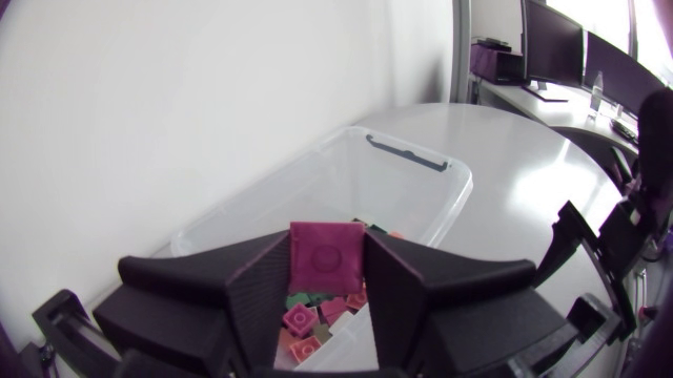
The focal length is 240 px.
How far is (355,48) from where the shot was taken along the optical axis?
65.4cm

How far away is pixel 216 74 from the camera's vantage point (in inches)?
15.71

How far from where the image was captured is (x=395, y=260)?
0.198ft

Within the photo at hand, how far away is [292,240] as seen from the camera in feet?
0.313

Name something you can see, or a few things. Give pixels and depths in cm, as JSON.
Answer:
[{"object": "magenta brick", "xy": [327, 261], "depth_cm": 9.4}]

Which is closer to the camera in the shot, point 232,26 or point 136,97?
point 136,97

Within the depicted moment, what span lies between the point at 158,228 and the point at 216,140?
229mm

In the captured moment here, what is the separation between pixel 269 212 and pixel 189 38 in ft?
1.134

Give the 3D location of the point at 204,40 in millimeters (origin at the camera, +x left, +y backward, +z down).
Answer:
(227, -352, -243)

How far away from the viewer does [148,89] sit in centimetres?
31.2

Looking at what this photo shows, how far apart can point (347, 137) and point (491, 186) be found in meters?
0.361

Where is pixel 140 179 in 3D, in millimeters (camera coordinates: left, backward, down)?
(349, -348, 15)

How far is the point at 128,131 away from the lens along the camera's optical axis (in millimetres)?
308

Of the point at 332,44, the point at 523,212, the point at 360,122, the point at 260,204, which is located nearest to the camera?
the point at 260,204

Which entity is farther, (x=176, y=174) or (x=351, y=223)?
(x=176, y=174)

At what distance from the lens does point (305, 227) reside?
3.77 inches

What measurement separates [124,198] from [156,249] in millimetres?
141

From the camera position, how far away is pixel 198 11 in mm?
316
